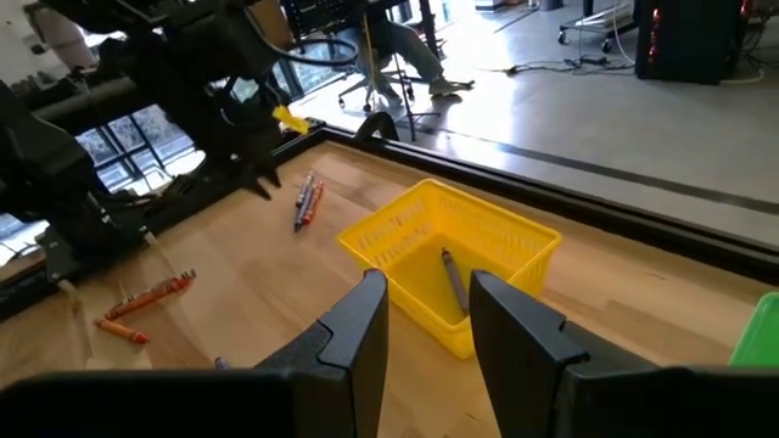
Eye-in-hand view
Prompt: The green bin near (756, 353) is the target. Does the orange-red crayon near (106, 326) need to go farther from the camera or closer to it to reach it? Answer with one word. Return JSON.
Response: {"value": "closer"}

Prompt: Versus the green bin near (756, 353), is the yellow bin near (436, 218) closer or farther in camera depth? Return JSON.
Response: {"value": "farther"}

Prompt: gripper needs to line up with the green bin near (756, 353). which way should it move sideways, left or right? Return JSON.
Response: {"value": "right"}

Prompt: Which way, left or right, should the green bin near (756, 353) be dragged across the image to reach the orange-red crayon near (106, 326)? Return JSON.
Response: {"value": "left"}

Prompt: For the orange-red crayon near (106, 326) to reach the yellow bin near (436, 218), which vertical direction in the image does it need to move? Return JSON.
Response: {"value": "up"}

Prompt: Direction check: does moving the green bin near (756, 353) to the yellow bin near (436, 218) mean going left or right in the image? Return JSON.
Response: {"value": "left"}

